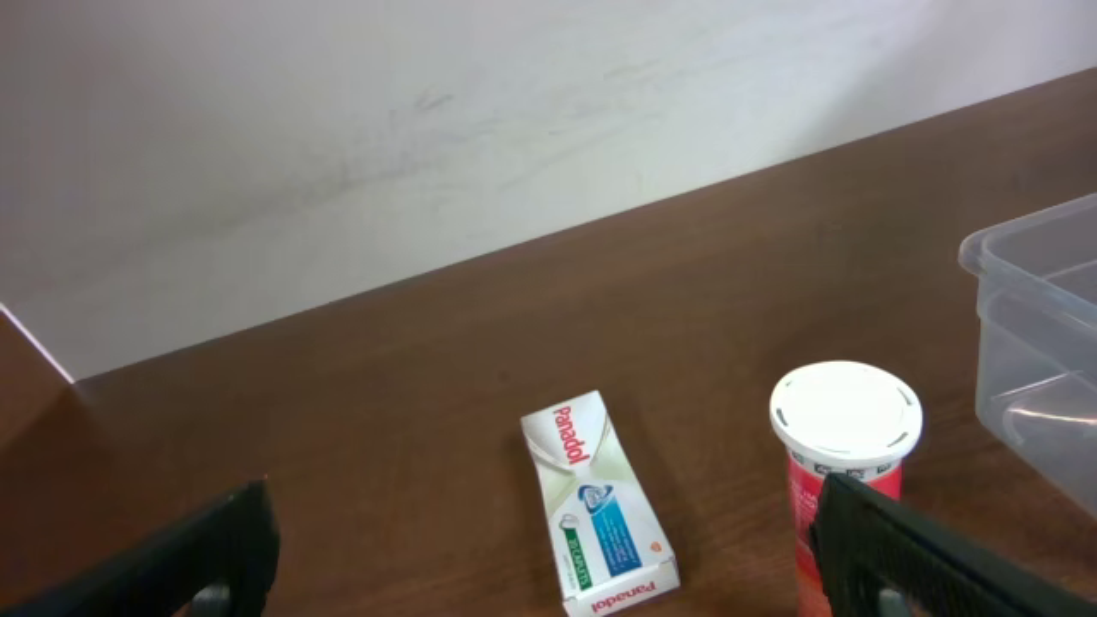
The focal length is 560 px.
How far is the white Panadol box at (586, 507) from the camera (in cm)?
27.1
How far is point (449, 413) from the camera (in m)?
0.408
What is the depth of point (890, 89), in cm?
59.1
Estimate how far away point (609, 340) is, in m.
0.428
